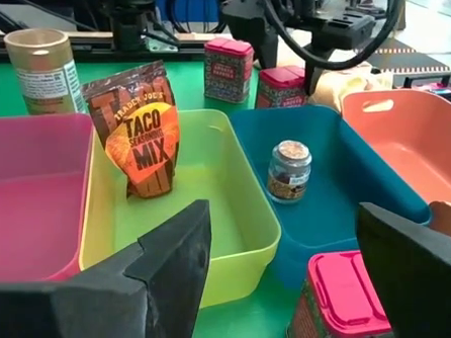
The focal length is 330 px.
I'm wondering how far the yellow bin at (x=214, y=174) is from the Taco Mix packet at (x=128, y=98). about 12.5 cm
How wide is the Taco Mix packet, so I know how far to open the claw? about 6.6 cm
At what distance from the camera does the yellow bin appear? about 35.0 cm
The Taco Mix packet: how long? about 11.6 cm
